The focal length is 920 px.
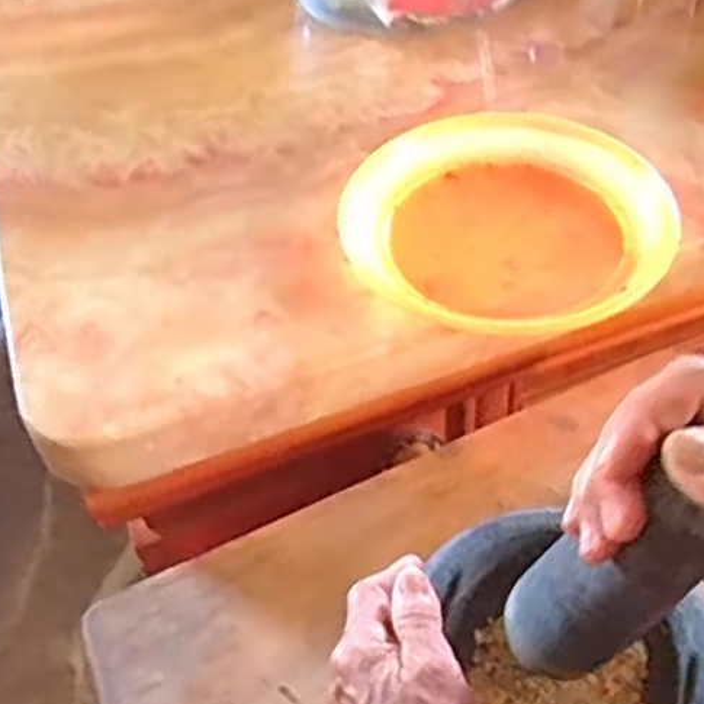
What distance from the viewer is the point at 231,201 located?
2.312 feet

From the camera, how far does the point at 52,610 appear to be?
1.049 m

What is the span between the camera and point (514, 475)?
1.919 feet

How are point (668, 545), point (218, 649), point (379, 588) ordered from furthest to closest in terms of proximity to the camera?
point (218, 649) > point (379, 588) > point (668, 545)

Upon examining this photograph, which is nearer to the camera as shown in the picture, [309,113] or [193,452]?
[193,452]

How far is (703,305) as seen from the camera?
28.02 inches

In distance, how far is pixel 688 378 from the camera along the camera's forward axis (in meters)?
0.292

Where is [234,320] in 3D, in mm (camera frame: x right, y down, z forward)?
(-79, -22, 618)

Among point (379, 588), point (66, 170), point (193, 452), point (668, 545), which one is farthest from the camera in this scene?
point (66, 170)

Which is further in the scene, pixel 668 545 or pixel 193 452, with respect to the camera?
pixel 193 452

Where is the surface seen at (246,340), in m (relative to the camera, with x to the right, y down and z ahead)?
(-0.070, -0.008, 0.606)

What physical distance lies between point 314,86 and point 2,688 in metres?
0.710

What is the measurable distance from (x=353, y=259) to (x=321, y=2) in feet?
1.176

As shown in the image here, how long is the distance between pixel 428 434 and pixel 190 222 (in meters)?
0.250

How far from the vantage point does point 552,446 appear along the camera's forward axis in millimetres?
599

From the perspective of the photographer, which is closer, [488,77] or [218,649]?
[218,649]

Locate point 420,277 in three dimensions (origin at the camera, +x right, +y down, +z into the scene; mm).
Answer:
(47, -51, 631)

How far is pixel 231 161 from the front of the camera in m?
0.737

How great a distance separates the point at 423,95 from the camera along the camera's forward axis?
786 millimetres

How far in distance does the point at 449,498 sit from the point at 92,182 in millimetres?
387

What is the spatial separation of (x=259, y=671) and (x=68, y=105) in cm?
52.9

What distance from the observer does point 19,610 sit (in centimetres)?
104.9

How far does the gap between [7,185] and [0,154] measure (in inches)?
1.73
